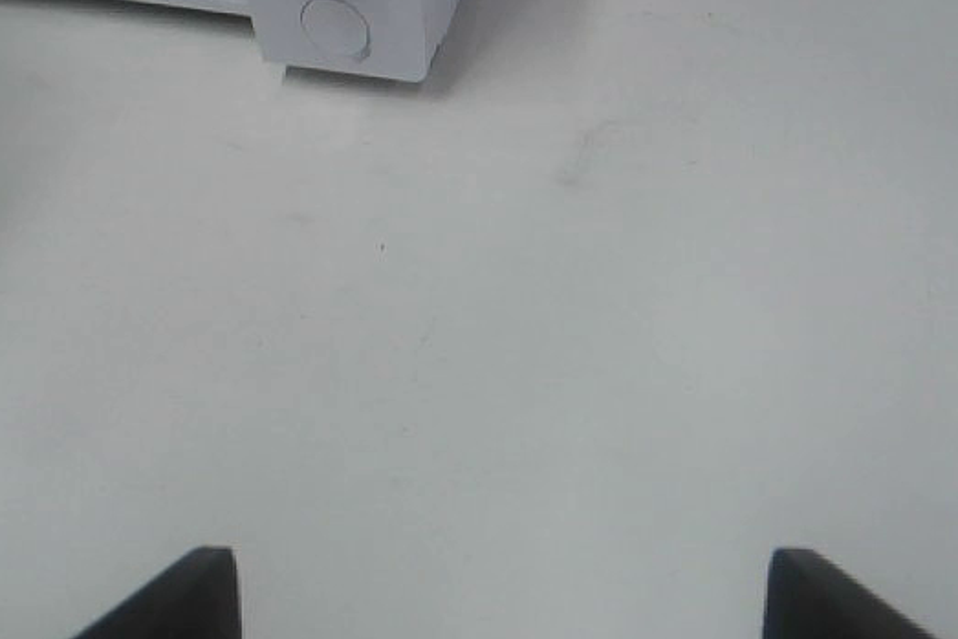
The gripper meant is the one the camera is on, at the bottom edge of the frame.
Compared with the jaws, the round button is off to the left.
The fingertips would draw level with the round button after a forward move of forty-one centimetres.
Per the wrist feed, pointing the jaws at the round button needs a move up.
